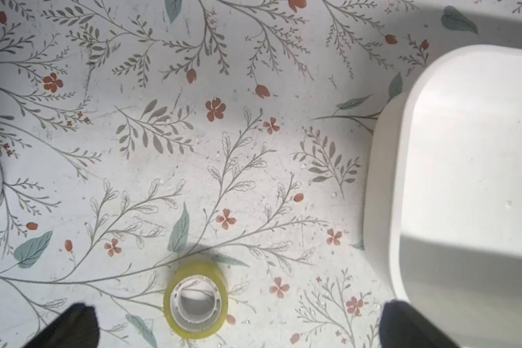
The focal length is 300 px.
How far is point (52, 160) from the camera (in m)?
0.234
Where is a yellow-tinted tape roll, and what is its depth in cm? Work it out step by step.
Location: (195, 327)
Edge pixels: (163, 300), (227, 300)
Apparent span = 227 - 163 = 64 px
Real span ~ 4.5 cm
Distance from the camera = focal length * real span / apparent span = 300 * 4.5 / 64 = 21.1 cm
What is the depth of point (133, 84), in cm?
23.9
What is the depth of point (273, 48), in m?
0.243
